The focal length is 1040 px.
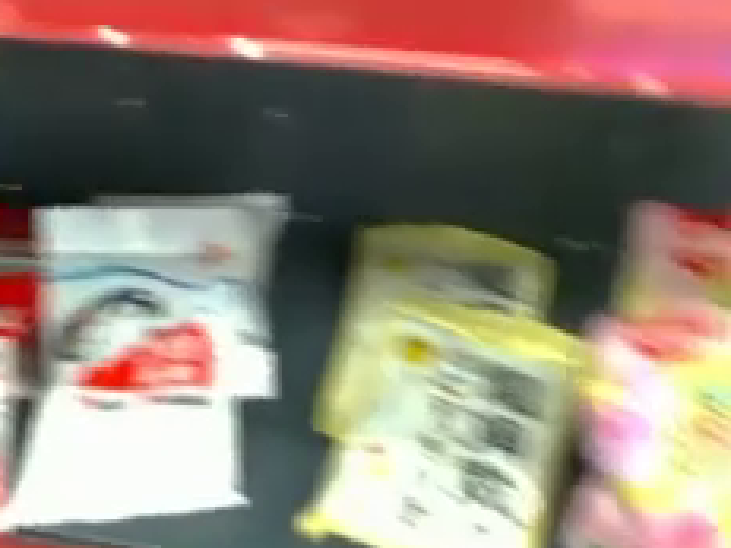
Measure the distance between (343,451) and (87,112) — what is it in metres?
0.317

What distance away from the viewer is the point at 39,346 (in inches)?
26.24

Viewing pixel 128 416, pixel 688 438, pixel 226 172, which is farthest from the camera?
pixel 226 172

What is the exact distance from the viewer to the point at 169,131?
757 millimetres

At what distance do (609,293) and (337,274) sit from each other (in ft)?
0.644

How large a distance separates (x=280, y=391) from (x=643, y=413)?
25.0cm

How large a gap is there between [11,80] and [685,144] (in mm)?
477

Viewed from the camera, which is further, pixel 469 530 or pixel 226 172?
pixel 226 172

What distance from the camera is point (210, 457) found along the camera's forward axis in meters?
0.636

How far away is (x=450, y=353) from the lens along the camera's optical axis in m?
0.694

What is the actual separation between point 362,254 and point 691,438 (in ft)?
0.973

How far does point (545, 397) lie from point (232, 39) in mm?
442

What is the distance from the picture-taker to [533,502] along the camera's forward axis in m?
0.633

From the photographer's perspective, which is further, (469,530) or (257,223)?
(257,223)

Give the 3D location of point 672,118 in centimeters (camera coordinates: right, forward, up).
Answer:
(20.1, 71.2, 10.4)

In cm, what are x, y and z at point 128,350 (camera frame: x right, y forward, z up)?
(-15.3, 65.4, -4.8)

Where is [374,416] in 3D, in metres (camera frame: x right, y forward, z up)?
(0.004, 0.653, -0.088)

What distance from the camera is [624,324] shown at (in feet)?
1.651

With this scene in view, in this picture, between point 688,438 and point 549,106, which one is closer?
point 688,438

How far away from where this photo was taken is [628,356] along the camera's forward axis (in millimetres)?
506

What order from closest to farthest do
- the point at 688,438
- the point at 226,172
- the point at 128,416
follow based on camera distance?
the point at 688,438, the point at 128,416, the point at 226,172

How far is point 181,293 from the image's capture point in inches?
26.78

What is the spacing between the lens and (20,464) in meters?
0.633
